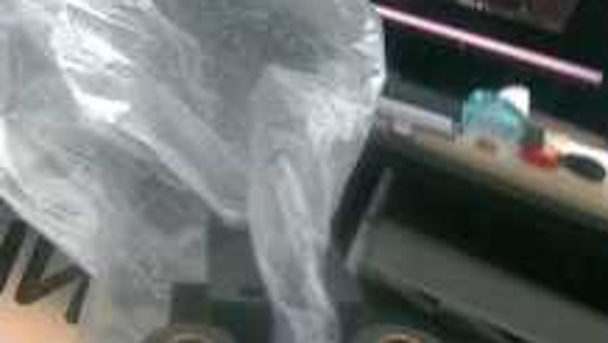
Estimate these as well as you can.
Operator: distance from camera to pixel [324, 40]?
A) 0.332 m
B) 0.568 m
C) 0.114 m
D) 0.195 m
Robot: C
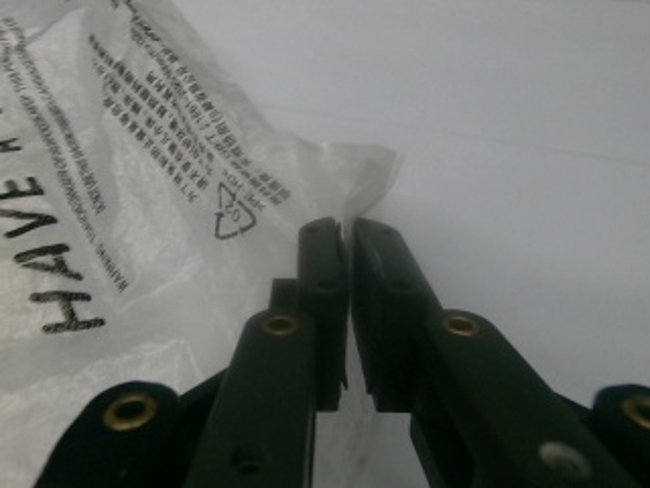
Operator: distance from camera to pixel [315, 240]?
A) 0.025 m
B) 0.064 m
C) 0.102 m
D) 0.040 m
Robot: C
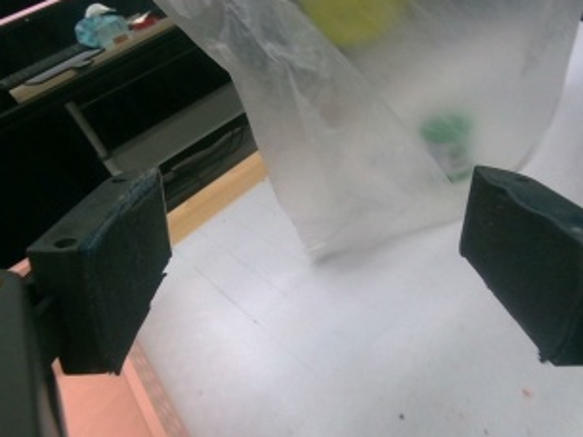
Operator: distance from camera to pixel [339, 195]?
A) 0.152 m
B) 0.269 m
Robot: B
